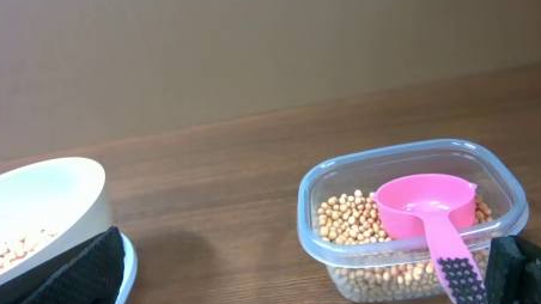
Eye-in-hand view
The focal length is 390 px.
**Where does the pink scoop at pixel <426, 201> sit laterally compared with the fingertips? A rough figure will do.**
9 cm to the right

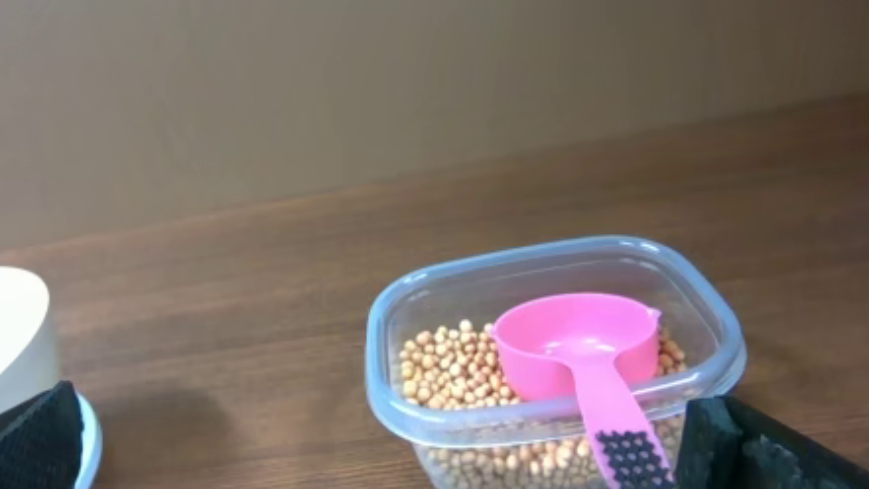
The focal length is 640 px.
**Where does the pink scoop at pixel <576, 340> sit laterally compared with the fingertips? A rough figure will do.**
9 cm to the right

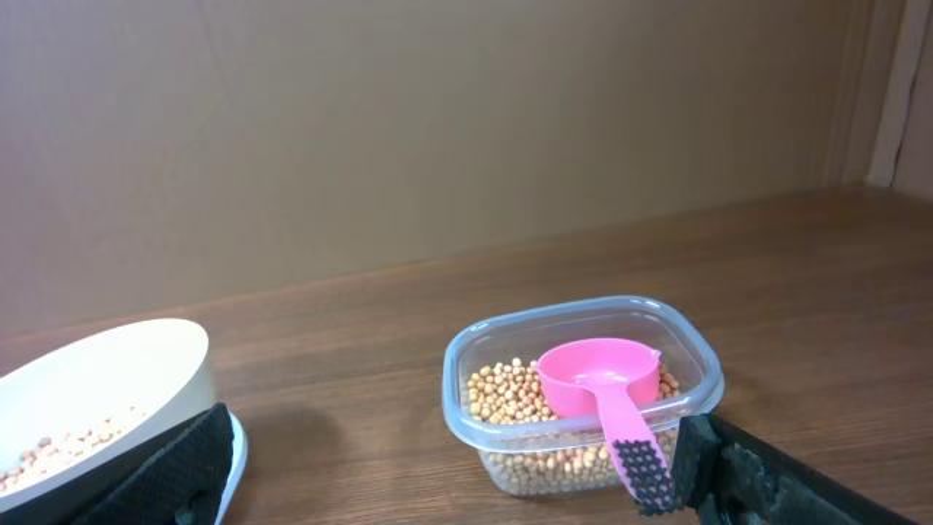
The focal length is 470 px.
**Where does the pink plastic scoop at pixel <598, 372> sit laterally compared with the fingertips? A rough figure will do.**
9 cm to the right

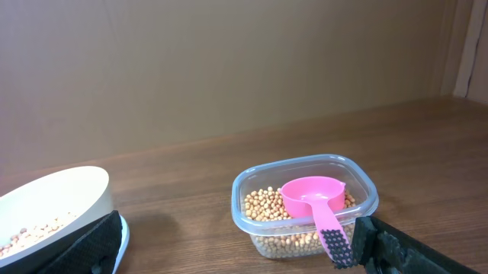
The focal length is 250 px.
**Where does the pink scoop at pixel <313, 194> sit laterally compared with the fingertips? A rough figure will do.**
9 cm to the right

